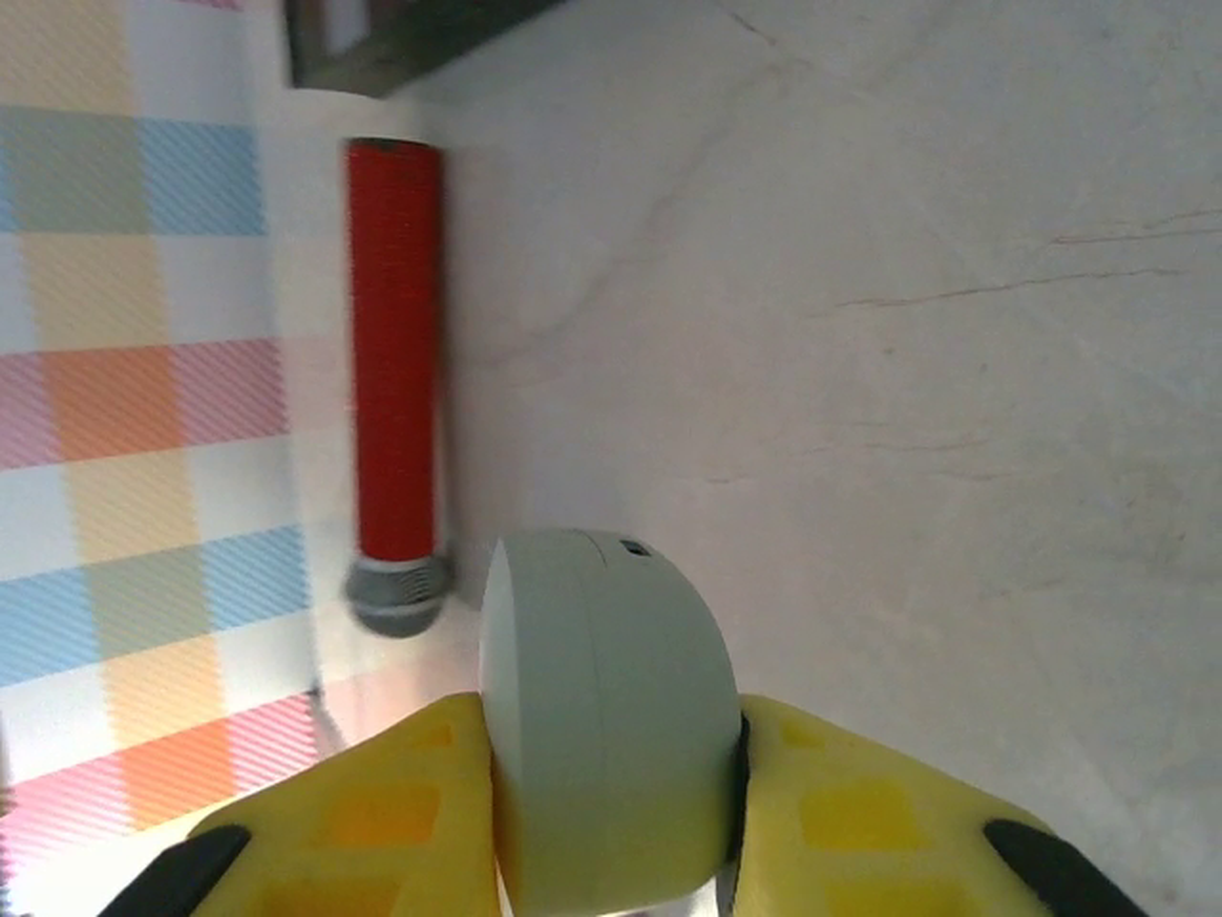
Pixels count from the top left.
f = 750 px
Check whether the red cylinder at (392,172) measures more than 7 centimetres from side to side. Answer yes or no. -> No
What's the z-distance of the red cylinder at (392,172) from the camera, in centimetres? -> 30.4
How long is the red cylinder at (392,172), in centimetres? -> 18.5
